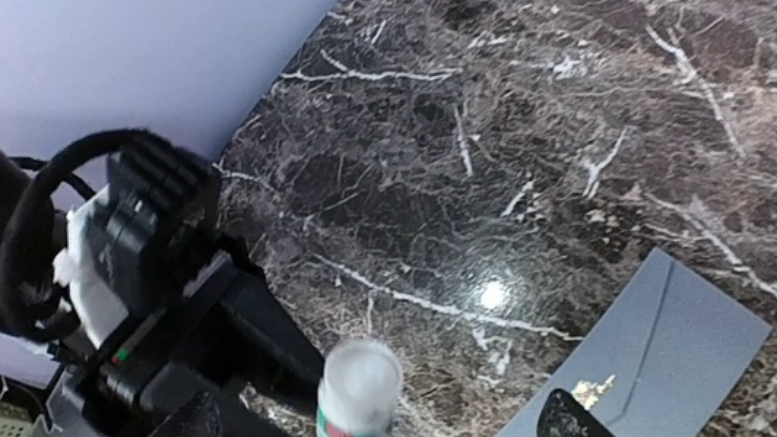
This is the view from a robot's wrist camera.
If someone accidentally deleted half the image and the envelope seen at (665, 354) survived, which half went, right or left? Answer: left
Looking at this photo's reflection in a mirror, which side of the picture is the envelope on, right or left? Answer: left
